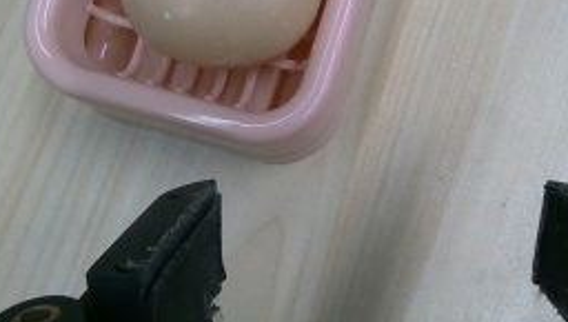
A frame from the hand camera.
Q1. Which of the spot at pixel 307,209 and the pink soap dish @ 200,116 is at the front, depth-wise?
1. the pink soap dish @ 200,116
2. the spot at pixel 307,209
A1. 1. the pink soap dish @ 200,116

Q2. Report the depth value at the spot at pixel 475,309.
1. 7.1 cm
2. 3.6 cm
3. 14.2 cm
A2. 3. 14.2 cm

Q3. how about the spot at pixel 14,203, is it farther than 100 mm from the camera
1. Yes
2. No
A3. 1. Yes

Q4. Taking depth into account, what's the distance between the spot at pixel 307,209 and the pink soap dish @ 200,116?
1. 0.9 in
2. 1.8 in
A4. 2. 1.8 in

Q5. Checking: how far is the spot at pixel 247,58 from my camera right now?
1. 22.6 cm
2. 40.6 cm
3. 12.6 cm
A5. 3. 12.6 cm

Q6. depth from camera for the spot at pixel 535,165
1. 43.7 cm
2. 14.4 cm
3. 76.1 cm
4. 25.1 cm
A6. 2. 14.4 cm

